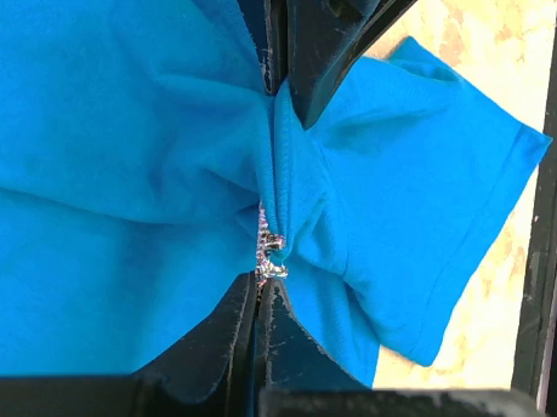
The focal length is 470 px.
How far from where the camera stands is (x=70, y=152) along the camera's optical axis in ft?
0.68

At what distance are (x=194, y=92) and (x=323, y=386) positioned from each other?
0.15 metres

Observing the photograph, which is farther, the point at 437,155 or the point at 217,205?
the point at 437,155

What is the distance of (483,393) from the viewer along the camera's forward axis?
33mm

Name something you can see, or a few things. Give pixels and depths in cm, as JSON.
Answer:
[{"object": "garment", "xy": [73, 96], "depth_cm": 20.9}, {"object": "tiny silvery brooch", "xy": [265, 252], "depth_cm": 13.5}]

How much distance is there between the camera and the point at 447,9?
10.93 inches

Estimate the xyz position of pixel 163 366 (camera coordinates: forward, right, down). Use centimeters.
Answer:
(8.0, -2.0, 2.7)

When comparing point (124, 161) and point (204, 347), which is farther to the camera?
point (124, 161)

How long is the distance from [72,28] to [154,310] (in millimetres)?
133

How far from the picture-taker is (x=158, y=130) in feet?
0.69

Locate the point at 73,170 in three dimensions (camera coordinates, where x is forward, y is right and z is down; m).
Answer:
(0.206, -0.089, -0.017)

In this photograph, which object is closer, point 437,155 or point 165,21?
point 165,21

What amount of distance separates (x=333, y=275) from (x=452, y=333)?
0.09m

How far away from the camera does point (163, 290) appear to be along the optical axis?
0.738 ft

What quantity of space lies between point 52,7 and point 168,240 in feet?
0.38

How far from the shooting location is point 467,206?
283 millimetres

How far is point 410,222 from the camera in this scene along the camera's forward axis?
270mm

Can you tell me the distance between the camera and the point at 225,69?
201 mm
